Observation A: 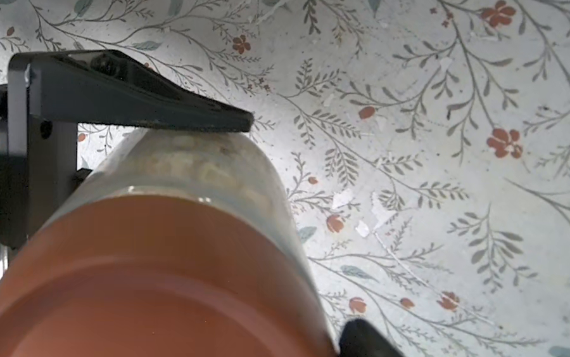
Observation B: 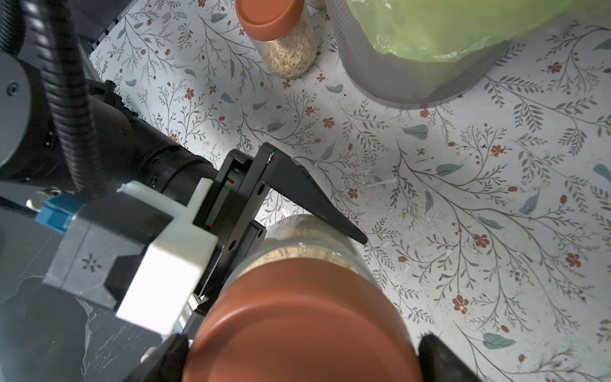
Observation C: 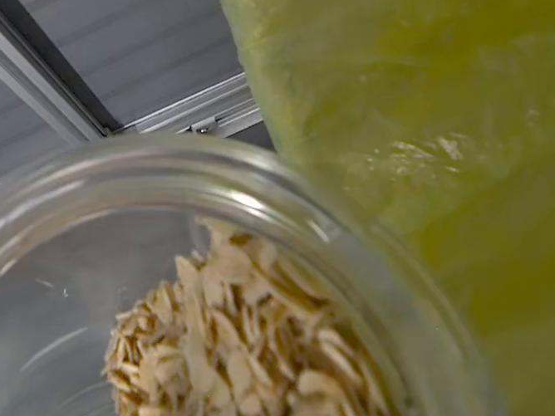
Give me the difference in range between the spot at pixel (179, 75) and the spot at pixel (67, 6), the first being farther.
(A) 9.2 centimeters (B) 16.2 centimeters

(B)

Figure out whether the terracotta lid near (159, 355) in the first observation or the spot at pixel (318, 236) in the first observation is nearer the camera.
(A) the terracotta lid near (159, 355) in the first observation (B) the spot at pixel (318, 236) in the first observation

(A)

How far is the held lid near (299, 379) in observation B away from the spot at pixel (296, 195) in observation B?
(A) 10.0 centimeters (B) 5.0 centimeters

(A)

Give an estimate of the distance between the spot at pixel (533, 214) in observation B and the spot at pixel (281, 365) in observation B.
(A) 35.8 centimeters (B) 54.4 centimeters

(A)

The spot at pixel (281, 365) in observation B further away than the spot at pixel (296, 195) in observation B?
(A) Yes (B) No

(B)

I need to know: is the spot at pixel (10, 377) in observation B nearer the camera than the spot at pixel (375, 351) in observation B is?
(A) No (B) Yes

(A)

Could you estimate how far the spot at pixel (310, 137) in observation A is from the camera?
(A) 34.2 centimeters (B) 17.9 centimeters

(A)

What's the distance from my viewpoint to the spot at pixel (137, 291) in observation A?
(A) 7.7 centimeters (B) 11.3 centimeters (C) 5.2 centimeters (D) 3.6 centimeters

(A)

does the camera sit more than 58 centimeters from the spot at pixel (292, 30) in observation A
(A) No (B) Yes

(A)

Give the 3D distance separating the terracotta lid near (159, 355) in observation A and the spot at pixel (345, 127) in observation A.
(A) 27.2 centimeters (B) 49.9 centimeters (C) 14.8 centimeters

(A)

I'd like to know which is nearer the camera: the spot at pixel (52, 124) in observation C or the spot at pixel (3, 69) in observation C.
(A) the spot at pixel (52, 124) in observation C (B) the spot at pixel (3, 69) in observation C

(B)

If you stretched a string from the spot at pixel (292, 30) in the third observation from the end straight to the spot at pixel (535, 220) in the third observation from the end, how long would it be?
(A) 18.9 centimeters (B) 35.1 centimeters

(A)

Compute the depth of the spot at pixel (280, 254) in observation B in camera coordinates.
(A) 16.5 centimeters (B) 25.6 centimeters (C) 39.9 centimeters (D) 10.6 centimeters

(D)

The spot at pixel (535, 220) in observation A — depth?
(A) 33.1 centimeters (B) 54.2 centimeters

(A)

